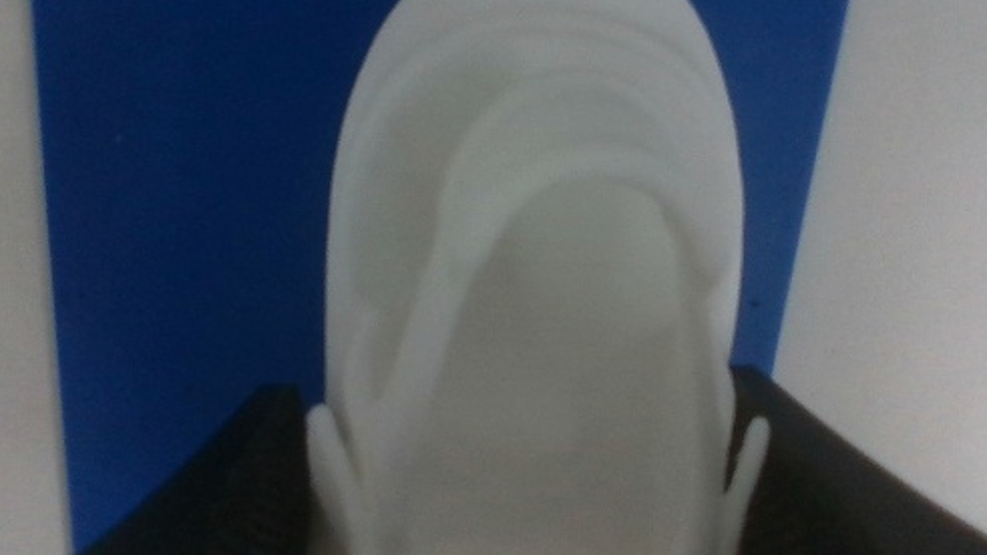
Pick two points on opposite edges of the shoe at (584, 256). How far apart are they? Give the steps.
Actual span: about 5.5 cm
Edges: (328, 256), (740, 256)
Span in the image = 740 - 328 = 412 px
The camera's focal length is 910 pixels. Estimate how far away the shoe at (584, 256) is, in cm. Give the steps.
Depth = focal length * actual span / span in the image = 910 * 5.5 / 412 = 12.1 cm
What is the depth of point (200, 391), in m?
0.124
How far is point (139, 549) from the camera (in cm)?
7.9
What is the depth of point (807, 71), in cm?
11.5
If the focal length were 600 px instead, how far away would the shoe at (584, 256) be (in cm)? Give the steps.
Depth = focal length * actual span / span in the image = 600 * 5.5 / 412 = 8.0 cm
